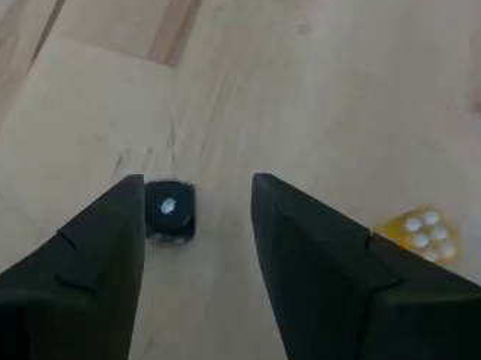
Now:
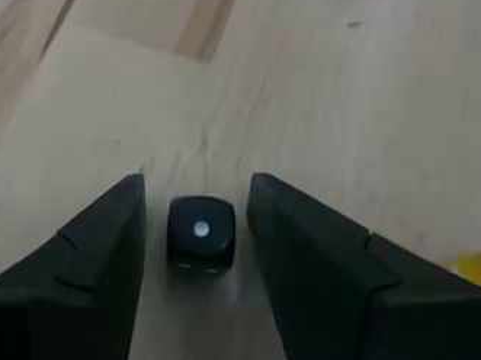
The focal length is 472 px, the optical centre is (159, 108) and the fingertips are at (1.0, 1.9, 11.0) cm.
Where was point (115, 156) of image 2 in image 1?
[98, 150]
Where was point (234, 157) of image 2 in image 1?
[199, 147]
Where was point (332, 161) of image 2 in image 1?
[282, 148]
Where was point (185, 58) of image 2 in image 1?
[155, 64]
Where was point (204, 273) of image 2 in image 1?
[170, 243]
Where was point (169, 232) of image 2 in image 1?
[146, 215]
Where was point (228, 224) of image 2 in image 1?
[189, 202]
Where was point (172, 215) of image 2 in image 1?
[146, 199]
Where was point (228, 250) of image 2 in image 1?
[190, 224]
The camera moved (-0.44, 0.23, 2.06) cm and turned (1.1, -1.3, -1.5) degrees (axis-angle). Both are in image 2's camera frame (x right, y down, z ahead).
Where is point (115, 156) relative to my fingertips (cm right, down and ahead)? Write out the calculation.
Same point in image 1: (98, 150)
Lens distortion: small
Without the rotation = (98, 150) rotated by (-1.1, 1.3, 1.5) degrees = (108, 158)
Parallax in x = 108 - 115 = -7 px, too small to triangulate
Depth by eye: about 11.6 cm
Right of the camera = (x - centre x) * depth / focal length = (115 - 159) * 11.6 / 472 = -1.1 cm
Down from the camera = (y - centre y) * depth / focal length = (156 - 108) * 11.6 / 472 = 1.2 cm
Offset = (right, down, depth) - fingertips = (-1.1, 1.2, 11.6) - (1.0, 1.9, 11.0) = (-2.1, -0.7, 0.6) cm
Is that point where the fingertips would close? maybe
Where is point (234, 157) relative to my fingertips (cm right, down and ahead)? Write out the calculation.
Same point in image 1: (199, 147)
Lens distortion: small
Without the rotation = (199, 147) rotated by (-1.1, 1.3, 1.5) degrees = (209, 157)
Parallax in x = 209 - 234 = -25 px
Pixels from centre = 209 - 159 = 50 px
Depth = (focal length * move right - pixels from centre * move ahead) / parallax = (472 * (-0.44) - 50 * 2.06) / (-25) = (-207.68 - 103) / (-25) = -310.68 / (-25) = 12.4 cm
Right of the camera = (x - centre x) * depth / focal length = (234 - 159) * 12.4 / 472 = 2.0 cm
Down from the camera = (y - centre y) * depth / focal length = (157 - 108) * 12.4 / 472 = 1.3 cm
Offset = (right, down, depth) - fingertips = (2.0, 1.3, 12.4) - (1.0, 1.9, 11.0) = (1.0, -0.6, 1.4) cm
Is that point where the fingertips would close? no
